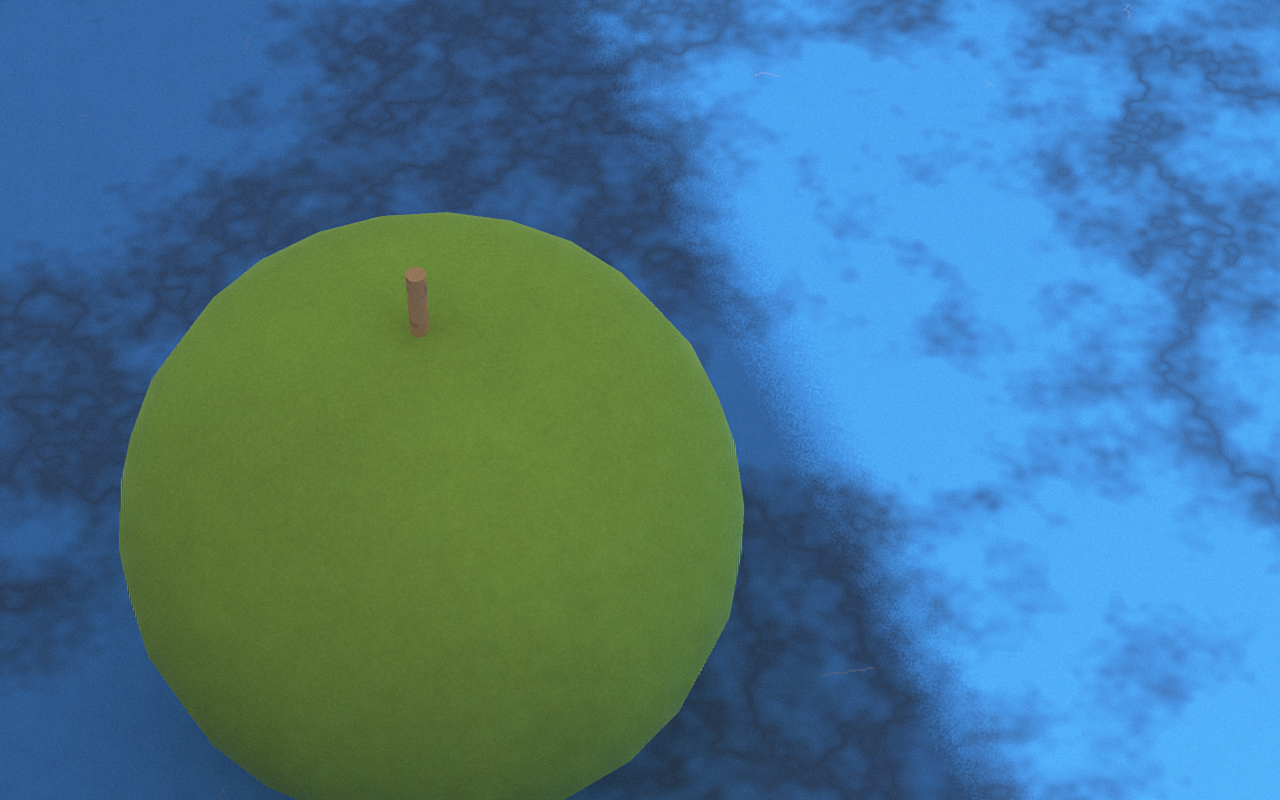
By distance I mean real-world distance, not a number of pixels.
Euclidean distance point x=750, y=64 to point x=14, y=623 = 0.162 meters
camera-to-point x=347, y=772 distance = 0.376 meters
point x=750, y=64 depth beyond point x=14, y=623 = 0.077 meters
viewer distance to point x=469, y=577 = 0.362 meters
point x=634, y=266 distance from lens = 0.484 meters
